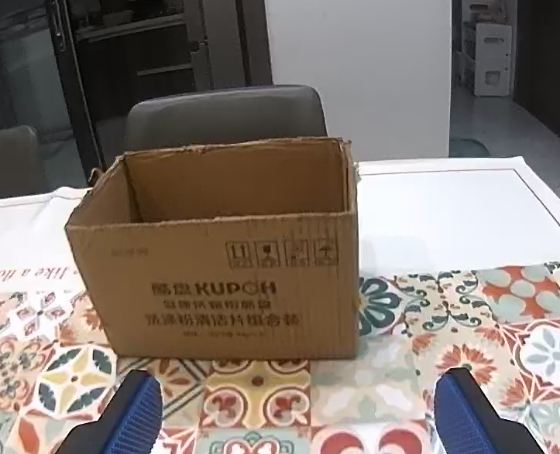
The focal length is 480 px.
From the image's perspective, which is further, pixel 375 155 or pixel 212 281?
pixel 375 155

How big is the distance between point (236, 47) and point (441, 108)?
742mm

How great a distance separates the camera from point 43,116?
5.747 ft

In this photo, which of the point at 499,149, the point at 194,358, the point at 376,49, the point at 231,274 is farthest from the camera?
the point at 499,149

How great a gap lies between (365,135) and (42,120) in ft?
4.214

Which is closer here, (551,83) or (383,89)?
(383,89)

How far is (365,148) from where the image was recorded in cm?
163.6

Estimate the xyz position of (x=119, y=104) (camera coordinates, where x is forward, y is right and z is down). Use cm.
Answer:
(354.9, -126.8, -97.9)

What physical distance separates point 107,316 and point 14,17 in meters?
1.678

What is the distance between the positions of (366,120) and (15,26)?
139.3 cm

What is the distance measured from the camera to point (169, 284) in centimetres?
37.7

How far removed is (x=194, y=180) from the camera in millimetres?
489

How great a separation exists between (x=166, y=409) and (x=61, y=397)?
0.367ft

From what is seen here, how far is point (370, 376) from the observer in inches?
15.47

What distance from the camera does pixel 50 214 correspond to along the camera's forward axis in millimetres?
739

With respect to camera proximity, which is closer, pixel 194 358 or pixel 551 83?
pixel 194 358

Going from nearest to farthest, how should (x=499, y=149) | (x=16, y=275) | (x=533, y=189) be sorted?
(x=16, y=275) → (x=533, y=189) → (x=499, y=149)

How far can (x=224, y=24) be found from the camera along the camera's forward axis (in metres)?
1.581

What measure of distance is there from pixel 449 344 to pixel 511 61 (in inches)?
141.18

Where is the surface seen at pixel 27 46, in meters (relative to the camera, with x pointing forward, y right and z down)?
(1.584, -0.986, -0.714)

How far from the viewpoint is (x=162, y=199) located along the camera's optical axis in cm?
50.4

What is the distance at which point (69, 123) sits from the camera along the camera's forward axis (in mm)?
1764

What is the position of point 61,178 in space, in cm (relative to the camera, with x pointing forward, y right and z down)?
(190.8, -94.3, -21.7)
